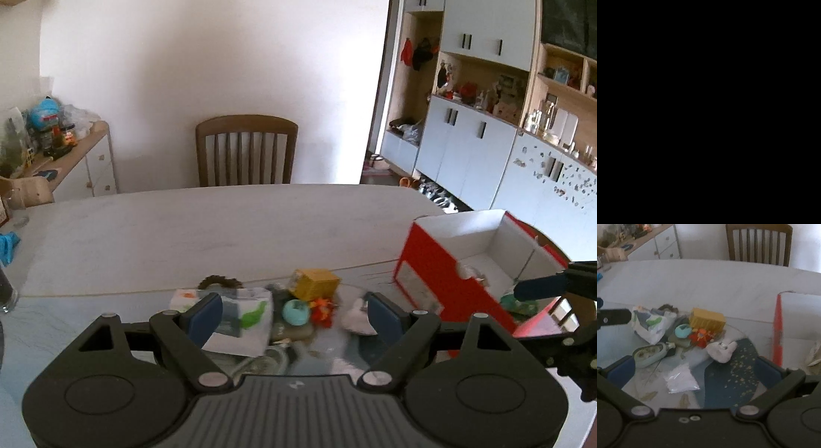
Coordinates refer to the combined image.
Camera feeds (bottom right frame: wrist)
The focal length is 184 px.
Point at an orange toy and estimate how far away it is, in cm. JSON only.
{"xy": [701, 336], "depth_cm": 37.0}
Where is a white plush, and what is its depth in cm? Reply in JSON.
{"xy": [721, 350], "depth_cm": 32.9}
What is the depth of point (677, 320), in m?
0.403
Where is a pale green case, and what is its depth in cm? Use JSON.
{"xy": [650, 355], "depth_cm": 35.6}
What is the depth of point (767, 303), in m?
0.446
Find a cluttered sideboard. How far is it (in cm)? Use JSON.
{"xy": [650, 240], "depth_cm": 103.3}
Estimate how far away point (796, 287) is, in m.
0.476
